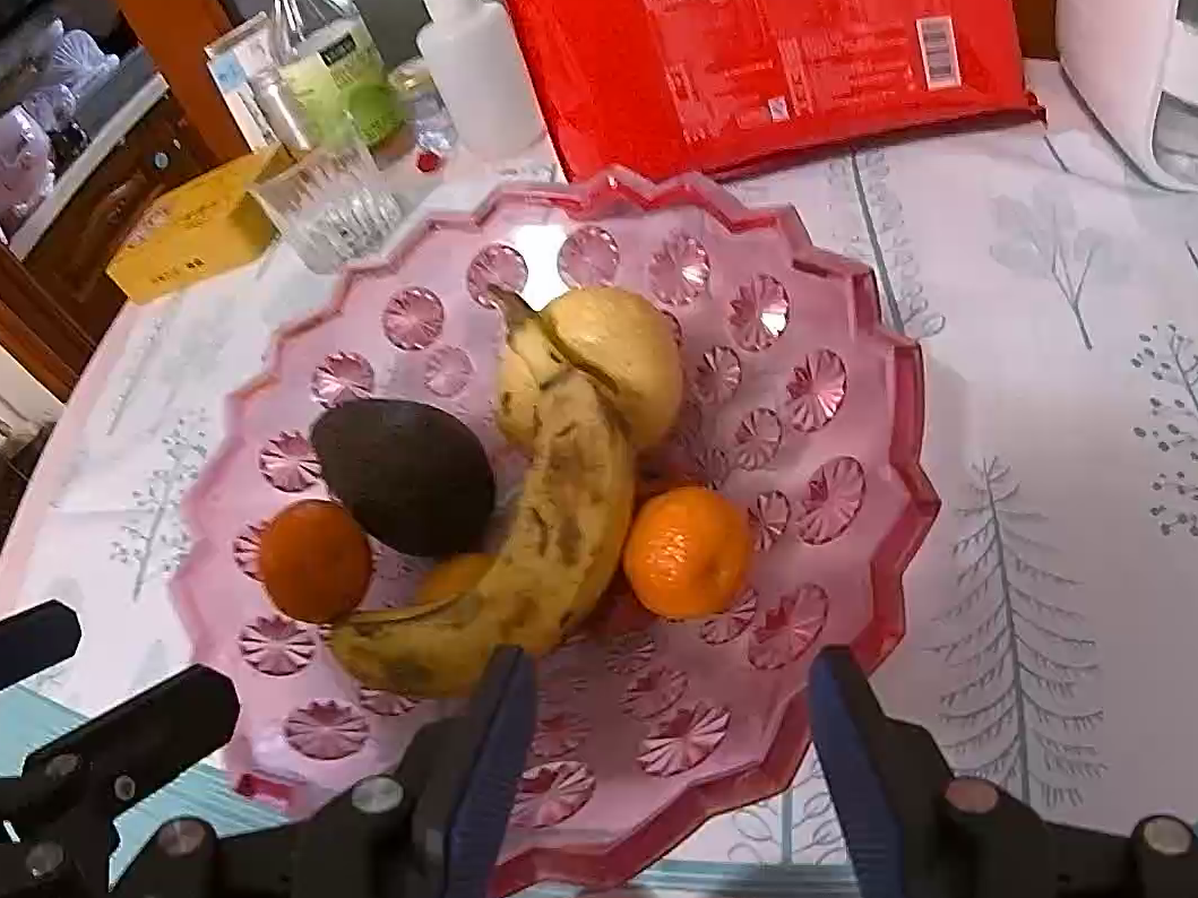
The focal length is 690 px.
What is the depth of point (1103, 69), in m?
0.296
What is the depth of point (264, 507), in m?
0.250
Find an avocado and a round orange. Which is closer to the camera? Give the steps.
Avocado: at (414, 475), depth ≈ 23.7 cm
Round orange: at (690, 537), depth ≈ 20.1 cm
Depths: 20.1 < 23.7
Closer to the camera: round orange
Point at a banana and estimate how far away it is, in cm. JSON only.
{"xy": [558, 558], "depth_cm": 19.4}
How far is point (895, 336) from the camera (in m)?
0.202
